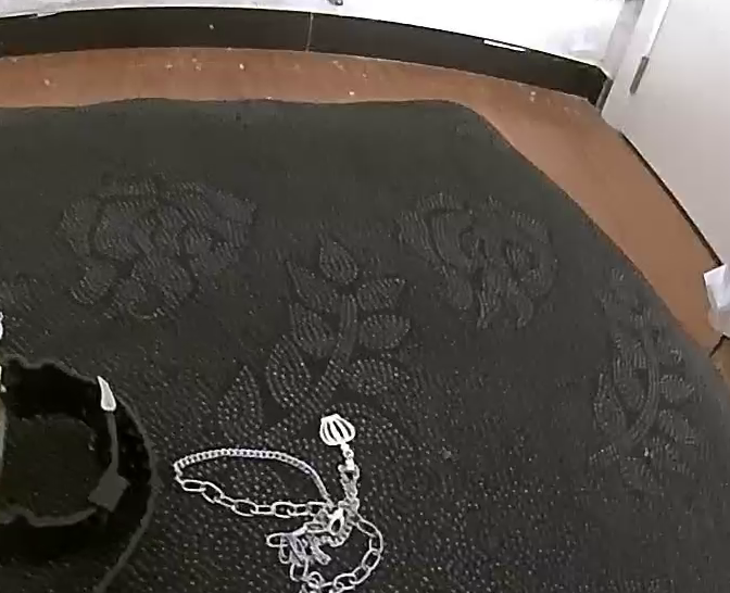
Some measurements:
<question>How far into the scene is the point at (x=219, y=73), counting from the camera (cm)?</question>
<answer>137.8 centimetres</answer>
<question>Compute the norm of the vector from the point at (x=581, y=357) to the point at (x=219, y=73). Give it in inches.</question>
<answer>49.4 inches</answer>
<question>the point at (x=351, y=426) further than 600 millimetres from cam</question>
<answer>Nope</answer>
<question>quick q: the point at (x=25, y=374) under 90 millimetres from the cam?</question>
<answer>Nope</answer>
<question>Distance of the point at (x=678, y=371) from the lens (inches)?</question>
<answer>12.5 inches</answer>
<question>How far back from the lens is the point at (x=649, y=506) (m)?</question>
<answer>0.251 metres</answer>
